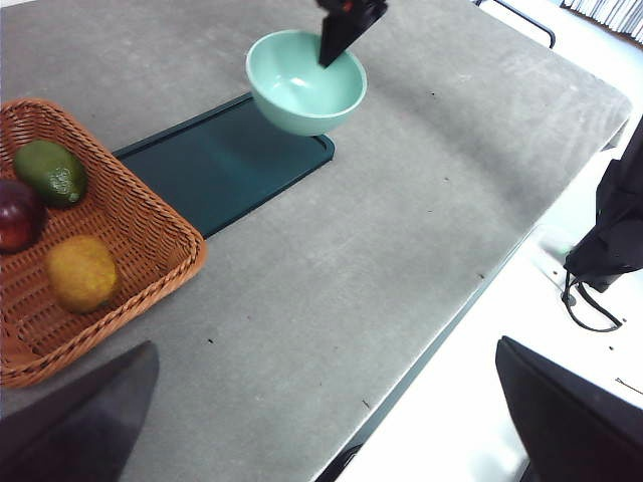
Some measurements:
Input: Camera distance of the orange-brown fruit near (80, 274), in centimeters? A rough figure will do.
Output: 39 cm
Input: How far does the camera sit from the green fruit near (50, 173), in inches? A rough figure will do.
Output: 18 in
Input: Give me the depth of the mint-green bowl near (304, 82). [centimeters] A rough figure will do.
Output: 56 cm
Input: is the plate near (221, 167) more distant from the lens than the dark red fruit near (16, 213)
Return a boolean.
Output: true
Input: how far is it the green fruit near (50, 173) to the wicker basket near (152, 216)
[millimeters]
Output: 108 mm
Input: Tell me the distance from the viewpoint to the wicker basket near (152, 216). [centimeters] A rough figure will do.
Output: 45 cm
